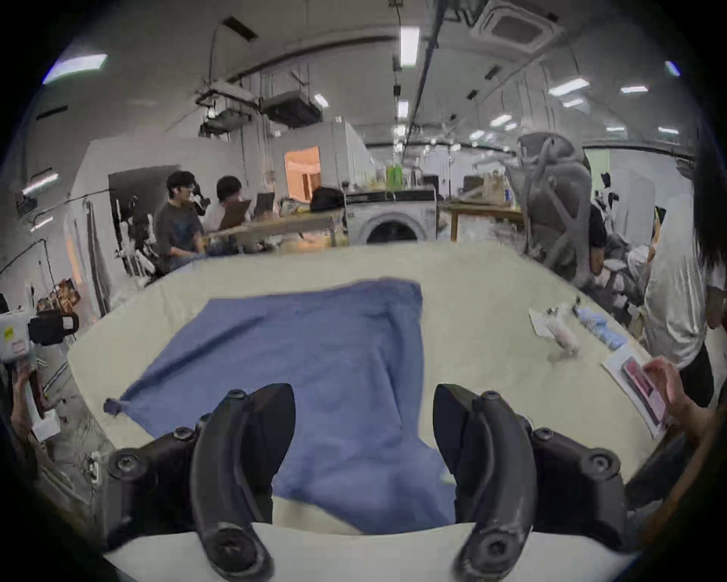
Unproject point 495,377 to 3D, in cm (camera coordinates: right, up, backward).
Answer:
(20.5, -13.3, -27.7)

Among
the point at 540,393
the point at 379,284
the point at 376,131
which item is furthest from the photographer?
the point at 376,131

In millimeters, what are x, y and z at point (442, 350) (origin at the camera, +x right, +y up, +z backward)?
(138, -104, -351)

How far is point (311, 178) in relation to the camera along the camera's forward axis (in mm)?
5704

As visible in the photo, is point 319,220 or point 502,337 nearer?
point 502,337

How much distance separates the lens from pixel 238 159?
479.4cm

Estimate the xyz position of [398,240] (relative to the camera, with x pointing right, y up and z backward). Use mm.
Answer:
(240, 343, -1414)

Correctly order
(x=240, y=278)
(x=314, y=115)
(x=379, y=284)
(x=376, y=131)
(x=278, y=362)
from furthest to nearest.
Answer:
(x=376, y=131) > (x=314, y=115) > (x=240, y=278) > (x=379, y=284) > (x=278, y=362)

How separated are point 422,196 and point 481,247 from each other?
542mm

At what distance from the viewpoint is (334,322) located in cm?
44.2

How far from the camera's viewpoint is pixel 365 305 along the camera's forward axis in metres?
0.479

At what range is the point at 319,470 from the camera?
0.184 m

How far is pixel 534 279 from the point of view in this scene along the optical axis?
22.48 inches

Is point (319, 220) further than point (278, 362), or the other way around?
point (319, 220)

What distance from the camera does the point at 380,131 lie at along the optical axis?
639.5cm

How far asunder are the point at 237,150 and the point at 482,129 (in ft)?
27.983

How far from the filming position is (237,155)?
472.6 centimetres

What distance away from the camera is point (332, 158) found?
5356mm

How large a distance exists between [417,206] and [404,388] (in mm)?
1233

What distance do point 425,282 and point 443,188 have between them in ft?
26.824

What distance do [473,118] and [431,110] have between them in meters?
1.648

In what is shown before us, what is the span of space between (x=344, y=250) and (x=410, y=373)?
0.828 metres

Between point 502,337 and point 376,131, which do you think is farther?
point 376,131
